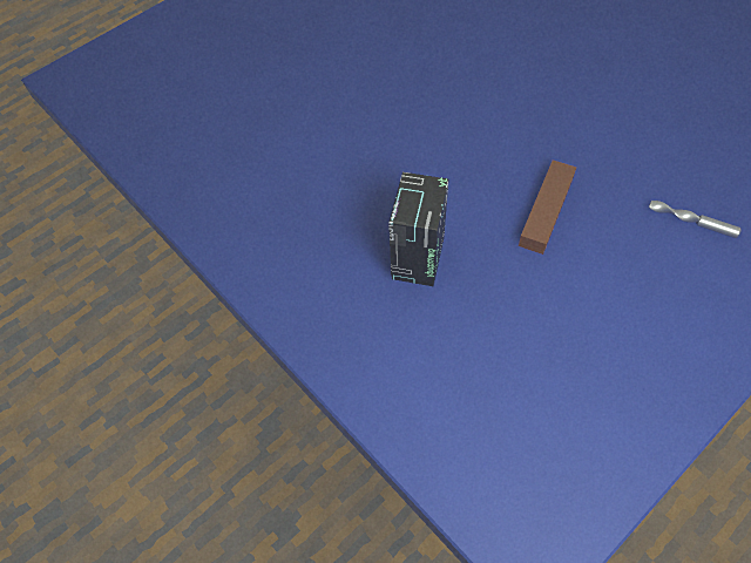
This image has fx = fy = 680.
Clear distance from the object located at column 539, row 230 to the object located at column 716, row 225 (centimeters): 7.5
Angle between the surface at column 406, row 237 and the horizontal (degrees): 90
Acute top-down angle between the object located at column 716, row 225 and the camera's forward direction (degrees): 60
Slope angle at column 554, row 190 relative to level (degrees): 0
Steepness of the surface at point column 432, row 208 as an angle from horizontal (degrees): 0
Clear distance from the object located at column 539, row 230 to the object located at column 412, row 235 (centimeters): 6.9
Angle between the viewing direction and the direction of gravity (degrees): 31
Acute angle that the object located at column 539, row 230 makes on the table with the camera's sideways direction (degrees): 65
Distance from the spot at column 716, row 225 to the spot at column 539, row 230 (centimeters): 16.3
